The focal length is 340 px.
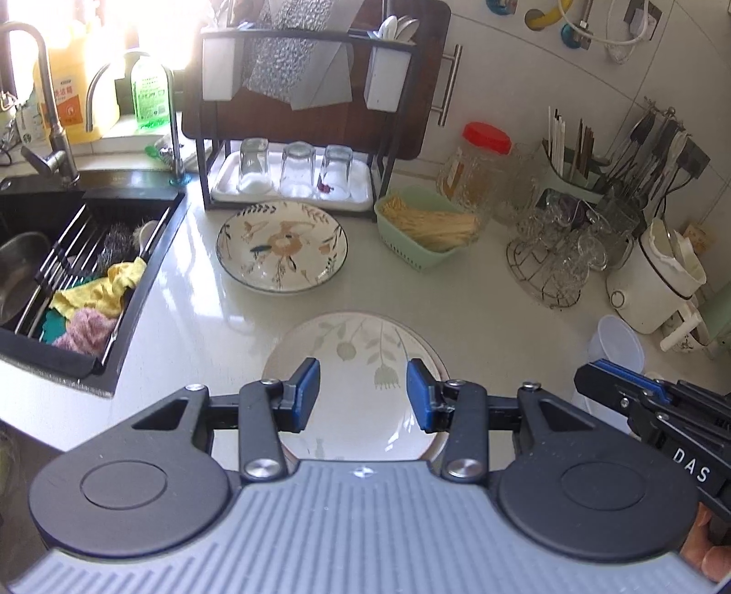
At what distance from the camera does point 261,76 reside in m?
0.385

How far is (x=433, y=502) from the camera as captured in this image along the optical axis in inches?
1.99

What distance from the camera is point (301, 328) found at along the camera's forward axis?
14.73 inches

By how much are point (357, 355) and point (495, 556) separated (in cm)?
36.1

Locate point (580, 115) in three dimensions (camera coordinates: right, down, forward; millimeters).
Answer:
(451, -363, 552)

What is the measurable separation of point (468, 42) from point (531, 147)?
0.249 m

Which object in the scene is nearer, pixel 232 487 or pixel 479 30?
pixel 232 487

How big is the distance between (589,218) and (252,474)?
0.646 meters

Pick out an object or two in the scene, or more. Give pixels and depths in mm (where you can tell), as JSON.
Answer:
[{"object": "black wire rack", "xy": [315, 35]}, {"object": "white tray", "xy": [358, 190], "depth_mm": 597}, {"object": "black sink", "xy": [91, 202], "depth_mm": 509}]

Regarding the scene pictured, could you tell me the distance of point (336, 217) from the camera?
1.862 feet

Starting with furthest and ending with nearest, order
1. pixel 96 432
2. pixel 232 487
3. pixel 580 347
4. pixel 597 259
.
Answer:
1. pixel 580 347
2. pixel 597 259
3. pixel 96 432
4. pixel 232 487

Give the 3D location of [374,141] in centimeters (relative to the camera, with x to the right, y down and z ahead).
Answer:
(1.6, -24.9, 54.9)

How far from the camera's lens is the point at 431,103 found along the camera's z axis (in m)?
0.519

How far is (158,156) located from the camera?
590 mm

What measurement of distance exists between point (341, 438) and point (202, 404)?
0.282 meters

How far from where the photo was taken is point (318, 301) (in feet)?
1.485

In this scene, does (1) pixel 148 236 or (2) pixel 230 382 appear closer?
(2) pixel 230 382

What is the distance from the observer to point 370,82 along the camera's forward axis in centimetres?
40.4
